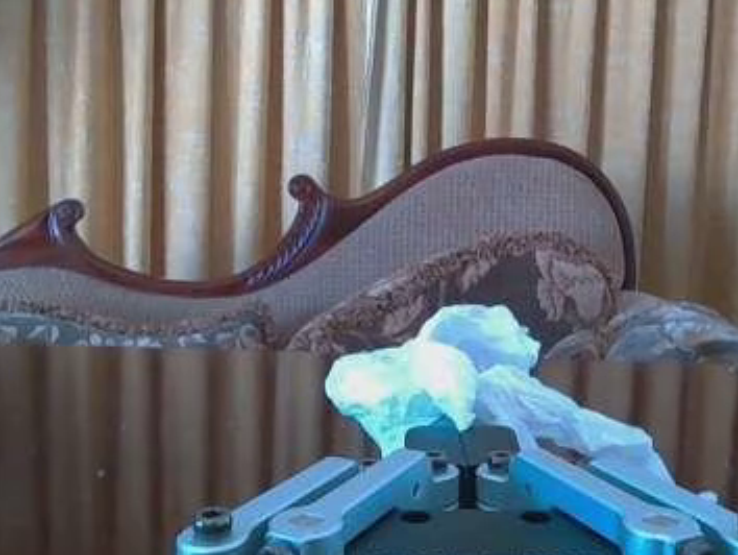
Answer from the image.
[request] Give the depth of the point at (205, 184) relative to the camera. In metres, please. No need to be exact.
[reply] Close to 2.44 m.
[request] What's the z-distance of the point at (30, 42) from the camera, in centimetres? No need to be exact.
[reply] About 243 cm.
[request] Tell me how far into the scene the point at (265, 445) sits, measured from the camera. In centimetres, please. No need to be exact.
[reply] Approximately 54 cm.
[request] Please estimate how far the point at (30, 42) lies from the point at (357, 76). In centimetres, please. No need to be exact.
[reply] My estimate is 97 cm.
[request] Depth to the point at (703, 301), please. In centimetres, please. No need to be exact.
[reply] About 252 cm.
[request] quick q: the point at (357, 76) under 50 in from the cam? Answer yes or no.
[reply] no
